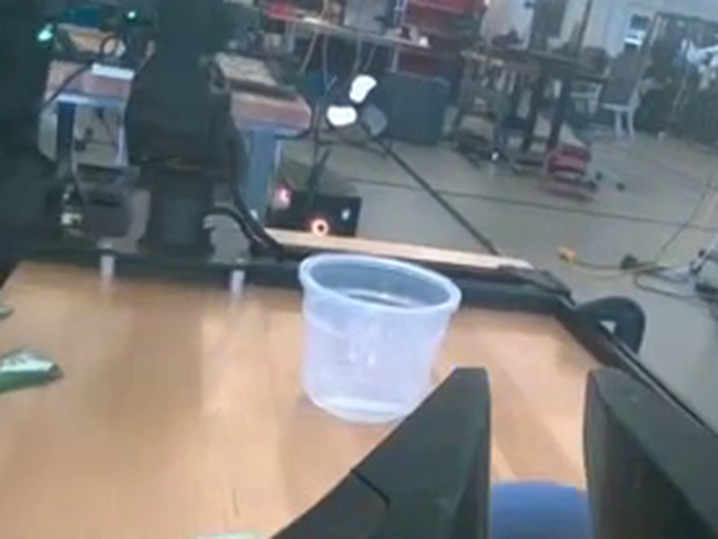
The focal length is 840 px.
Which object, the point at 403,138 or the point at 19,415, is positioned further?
the point at 403,138

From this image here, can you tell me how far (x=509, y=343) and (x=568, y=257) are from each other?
3203 millimetres

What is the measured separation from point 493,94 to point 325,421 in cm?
475.7

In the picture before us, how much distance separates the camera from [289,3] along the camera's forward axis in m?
4.908

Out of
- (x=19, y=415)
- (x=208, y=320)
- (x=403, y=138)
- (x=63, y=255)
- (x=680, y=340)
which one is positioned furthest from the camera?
(x=403, y=138)

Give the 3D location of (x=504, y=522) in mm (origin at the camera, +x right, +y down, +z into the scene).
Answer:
(53, 91, 295)

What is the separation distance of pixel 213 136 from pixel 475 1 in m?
4.589

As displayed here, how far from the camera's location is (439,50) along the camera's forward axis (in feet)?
16.416

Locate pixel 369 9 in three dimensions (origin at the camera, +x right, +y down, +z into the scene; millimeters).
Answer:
(77, -1523, 4937)

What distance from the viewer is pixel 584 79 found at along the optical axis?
499.1cm

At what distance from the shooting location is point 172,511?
41.7cm

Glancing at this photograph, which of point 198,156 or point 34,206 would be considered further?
point 198,156

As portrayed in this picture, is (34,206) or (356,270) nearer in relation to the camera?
(34,206)

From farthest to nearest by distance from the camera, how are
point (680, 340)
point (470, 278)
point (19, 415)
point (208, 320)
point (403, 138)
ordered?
point (403, 138)
point (680, 340)
point (470, 278)
point (208, 320)
point (19, 415)

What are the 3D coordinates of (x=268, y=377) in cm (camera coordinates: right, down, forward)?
(-5.9, 7.2, 57.0)

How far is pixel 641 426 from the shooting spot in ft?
0.272

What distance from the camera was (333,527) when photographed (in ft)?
0.214

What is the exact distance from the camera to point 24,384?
514 mm

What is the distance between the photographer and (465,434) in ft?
0.272

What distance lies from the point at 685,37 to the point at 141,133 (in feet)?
15.836

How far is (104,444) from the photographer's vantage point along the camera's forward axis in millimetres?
464

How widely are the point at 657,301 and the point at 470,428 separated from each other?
4000 mm

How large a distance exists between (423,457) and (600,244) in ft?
13.417
